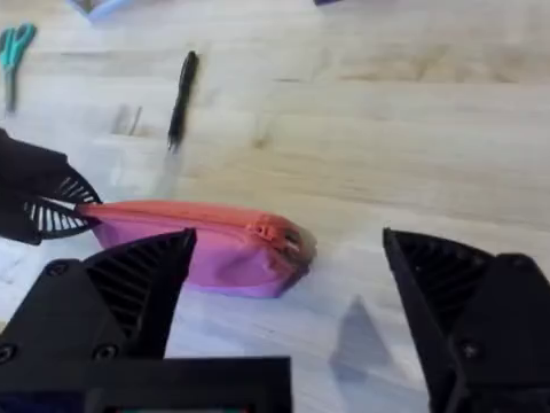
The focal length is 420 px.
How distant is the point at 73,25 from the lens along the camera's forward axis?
71.5 cm

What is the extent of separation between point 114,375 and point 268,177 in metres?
0.361

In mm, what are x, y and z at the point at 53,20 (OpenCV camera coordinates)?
(-394, -332, 750)

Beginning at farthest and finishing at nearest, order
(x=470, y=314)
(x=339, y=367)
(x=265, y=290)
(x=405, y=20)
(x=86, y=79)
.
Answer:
1. (x=86, y=79)
2. (x=405, y=20)
3. (x=265, y=290)
4. (x=339, y=367)
5. (x=470, y=314)

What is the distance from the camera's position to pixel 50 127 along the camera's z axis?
64.0cm

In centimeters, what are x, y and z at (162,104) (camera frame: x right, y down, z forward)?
(-15.0, -13.5, 55.9)

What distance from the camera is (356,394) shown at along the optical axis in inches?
13.69

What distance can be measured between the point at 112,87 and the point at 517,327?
62.1 centimetres

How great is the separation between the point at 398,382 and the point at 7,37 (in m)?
0.870

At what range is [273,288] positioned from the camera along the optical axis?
1.271 feet

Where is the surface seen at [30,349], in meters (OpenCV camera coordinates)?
(-0.063, 0.037, 0.111)

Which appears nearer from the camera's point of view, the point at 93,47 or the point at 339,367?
the point at 339,367

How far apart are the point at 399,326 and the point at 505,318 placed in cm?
25.1

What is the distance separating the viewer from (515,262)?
0.440ft

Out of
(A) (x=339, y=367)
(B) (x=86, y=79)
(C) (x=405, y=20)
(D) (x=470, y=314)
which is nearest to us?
(D) (x=470, y=314)

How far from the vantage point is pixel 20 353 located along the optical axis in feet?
0.361

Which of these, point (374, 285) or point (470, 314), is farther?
point (374, 285)

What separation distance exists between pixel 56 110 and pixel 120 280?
60.5cm

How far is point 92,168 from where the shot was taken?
1.873ft

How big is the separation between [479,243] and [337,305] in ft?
0.434

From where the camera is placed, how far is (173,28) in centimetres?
60.7

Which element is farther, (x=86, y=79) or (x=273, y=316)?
(x=86, y=79)

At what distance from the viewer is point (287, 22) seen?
1.710ft
